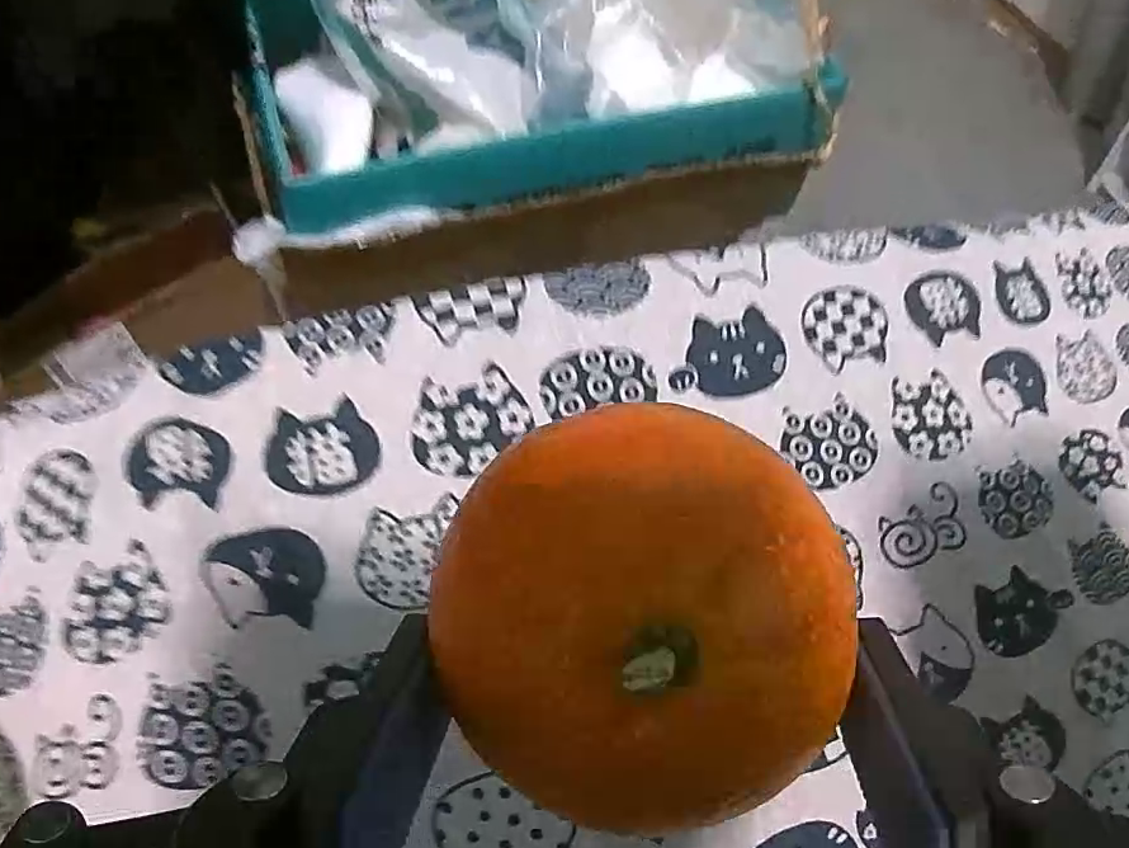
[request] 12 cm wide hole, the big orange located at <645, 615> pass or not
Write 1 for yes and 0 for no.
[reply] 1
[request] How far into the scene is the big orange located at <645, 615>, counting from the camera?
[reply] 8.7 cm
